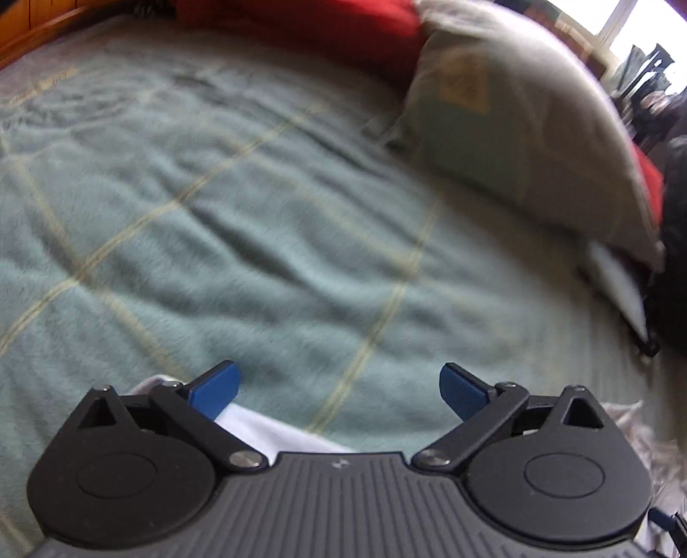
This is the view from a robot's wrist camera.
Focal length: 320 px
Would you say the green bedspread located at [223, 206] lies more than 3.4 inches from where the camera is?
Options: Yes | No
Yes
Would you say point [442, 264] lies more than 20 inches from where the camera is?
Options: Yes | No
No
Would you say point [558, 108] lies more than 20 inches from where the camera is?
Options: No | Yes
No
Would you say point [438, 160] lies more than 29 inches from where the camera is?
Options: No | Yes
No
